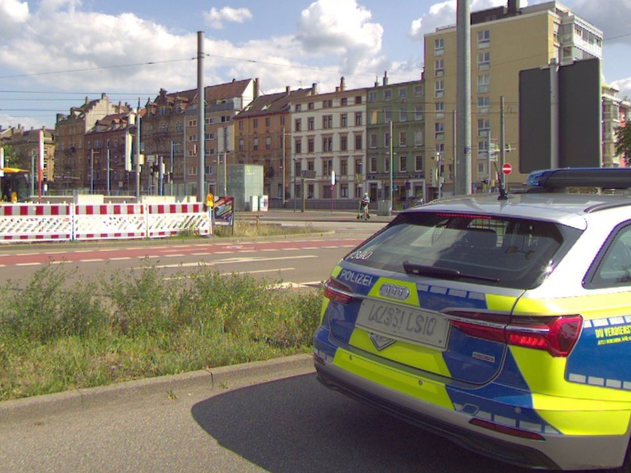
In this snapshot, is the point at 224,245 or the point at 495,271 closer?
the point at 495,271

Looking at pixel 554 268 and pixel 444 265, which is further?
pixel 444 265

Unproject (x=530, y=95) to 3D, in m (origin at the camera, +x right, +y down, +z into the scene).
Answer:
(3.29, -2.14, 10.36)

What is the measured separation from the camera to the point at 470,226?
3770 millimetres

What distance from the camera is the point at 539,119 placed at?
10.3 metres

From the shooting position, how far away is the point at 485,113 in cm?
8267

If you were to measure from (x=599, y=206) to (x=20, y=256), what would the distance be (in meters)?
11.6

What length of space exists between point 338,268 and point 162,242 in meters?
13.0

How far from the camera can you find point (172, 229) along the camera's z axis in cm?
1837

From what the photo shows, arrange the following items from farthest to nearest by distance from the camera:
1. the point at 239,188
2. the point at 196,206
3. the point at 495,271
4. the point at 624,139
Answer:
1. the point at 624,139
2. the point at 239,188
3. the point at 196,206
4. the point at 495,271

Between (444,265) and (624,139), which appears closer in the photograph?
(444,265)

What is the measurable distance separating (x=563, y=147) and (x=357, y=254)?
7.16 metres

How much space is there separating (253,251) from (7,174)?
27388 mm

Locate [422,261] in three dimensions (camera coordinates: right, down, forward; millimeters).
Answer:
(563, 126, 3589)

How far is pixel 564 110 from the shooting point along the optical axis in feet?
32.7

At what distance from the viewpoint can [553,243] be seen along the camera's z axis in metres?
3.35

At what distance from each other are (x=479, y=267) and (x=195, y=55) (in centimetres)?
2014

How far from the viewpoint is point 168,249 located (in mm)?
14627

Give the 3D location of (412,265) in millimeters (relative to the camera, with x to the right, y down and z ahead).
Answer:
(492, 142, 3493)

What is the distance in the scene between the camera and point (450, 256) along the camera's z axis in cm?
367

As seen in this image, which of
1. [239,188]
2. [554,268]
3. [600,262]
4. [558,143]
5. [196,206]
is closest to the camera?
[554,268]

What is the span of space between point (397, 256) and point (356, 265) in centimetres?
25

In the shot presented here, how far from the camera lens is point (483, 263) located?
143 inches
